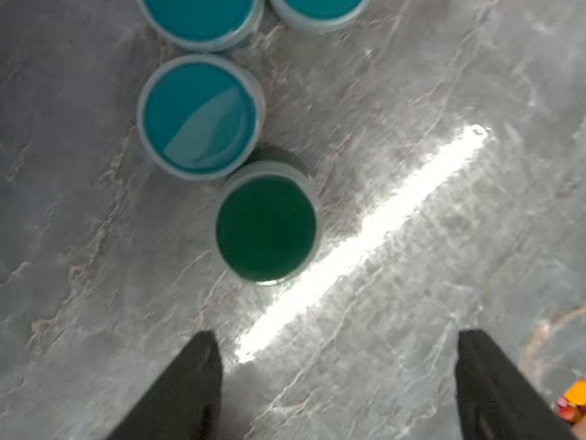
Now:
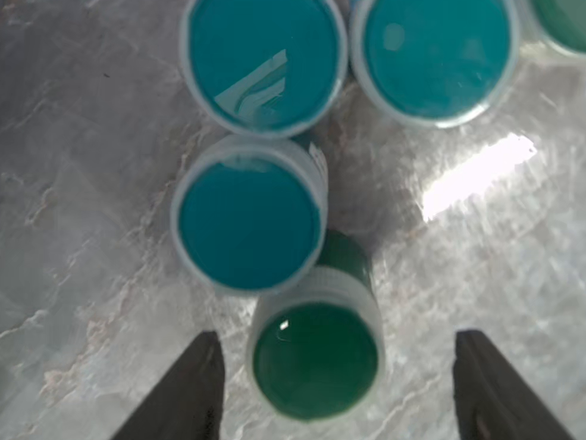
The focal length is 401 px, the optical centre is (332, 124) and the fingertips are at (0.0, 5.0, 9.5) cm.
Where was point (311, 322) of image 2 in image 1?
[259, 193]
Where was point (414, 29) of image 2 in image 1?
out of view
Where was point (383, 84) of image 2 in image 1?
out of view
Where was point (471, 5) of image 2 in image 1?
out of view
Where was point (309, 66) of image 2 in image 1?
out of view
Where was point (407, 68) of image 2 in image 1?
out of view
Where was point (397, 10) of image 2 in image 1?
out of view
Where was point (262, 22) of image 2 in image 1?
out of view
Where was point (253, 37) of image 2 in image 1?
out of view
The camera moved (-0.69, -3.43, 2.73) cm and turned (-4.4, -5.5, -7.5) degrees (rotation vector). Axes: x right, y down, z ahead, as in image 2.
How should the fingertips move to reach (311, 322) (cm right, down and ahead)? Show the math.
Match in image 1: (259, 193)
Lens distortion: small
Corrected for the turn = (259, 193) rotated by (4.4, 5.5, 7.5) degrees = (292, 154)
Disparity in y = 154 − 322 = -168 px
Pixels from centre = 154 − 124 = 30 px
Depth = (focal length × move down − pixels from centre × move ahead) / disparity = (401 × (-3.43) − 30 × 2.73) / (-168) = (-1375.43 − 81.9) / (-168) = -1457.33 / (-168) = 8.7 cm
Right of the camera ≈ -0.4 cm
Down from the camera ≈ 4.0 cm
From the fingertips = (right, down, depth) − fingertips = (-0.4, 4.0, 8.7) − (0.0, 5.0, 9.5) = (-0.4, -1.0, -0.8) cm
Would closing now pinch that exact spot? maybe
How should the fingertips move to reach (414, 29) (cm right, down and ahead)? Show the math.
Match in image 1: out of view, so can't triangulate
Estimated depth ≈ 7.8 cm
Right of the camera = (x − centre x) × depth / focal length = (414 − 332) × 7.8 / 401 = 1.6 cm
Down from the camera = (y − centre y) × depth / focal length = (29 − 124) × 7.8 / 401 = -1.8 cm
From the fingertips = (right, down, depth) − fingertips = (1.6, -1.8, 7.8) − (0.0, 5.0, 9.5) = (1.6, -6.8, -1.7) cm
Would closing now pinch that exact spot? no
